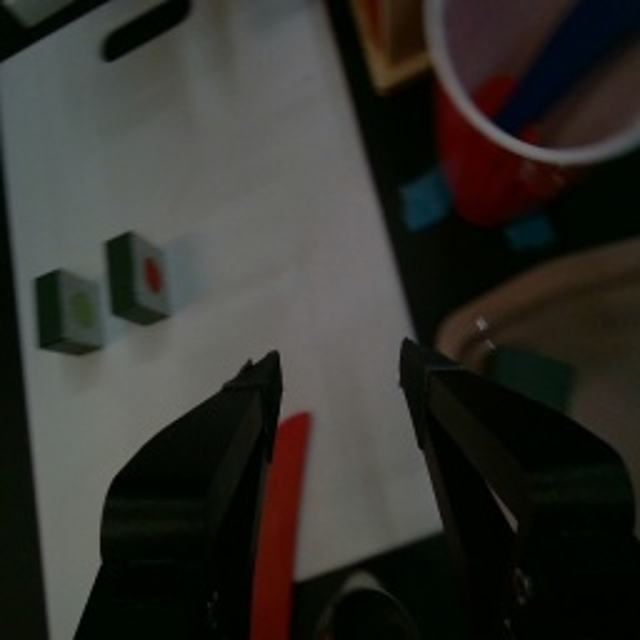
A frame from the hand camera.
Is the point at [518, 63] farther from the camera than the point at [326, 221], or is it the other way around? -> The point at [326, 221]
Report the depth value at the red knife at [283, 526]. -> 9.1 in
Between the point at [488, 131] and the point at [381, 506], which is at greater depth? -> The point at [381, 506]
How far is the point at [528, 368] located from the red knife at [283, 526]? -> 5.9 in
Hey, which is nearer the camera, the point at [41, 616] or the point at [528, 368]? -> The point at [528, 368]
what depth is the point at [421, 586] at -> 8.5 in
